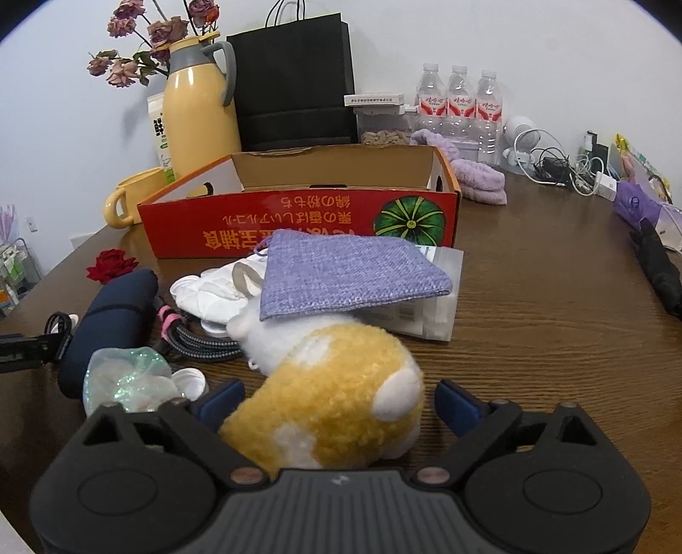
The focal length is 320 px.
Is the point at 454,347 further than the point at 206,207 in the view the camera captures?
No

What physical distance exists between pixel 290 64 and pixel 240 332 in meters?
0.59

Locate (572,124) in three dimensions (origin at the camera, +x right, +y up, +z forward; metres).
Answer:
(0.556, 0.443, 0.514)

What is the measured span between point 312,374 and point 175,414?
0.178 feet

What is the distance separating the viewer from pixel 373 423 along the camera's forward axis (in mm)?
113

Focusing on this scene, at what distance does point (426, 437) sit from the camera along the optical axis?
5.92 inches

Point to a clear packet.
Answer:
[439,298]

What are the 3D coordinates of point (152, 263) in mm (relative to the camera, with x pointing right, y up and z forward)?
(-228, 54, 331)

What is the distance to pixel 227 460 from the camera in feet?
0.21

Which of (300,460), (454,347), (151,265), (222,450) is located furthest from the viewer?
(151,265)

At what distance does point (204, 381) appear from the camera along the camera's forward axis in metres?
0.18

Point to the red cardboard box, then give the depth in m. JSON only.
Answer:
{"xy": [299, 226], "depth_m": 0.276}

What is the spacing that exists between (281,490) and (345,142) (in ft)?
2.07

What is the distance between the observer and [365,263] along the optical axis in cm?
18.6

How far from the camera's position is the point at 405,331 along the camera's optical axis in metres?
0.20

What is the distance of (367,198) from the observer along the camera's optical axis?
9.77 inches

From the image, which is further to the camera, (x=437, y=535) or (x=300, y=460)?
(x=300, y=460)

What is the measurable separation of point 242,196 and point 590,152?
76.4 centimetres

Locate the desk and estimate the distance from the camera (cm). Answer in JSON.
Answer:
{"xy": [533, 320], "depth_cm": 21.5}

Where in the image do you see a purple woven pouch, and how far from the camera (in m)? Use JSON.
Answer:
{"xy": [350, 273], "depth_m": 0.176}

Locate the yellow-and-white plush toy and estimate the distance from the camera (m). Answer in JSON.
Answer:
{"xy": [328, 384], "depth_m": 0.115}

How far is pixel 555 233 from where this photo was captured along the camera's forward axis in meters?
0.34
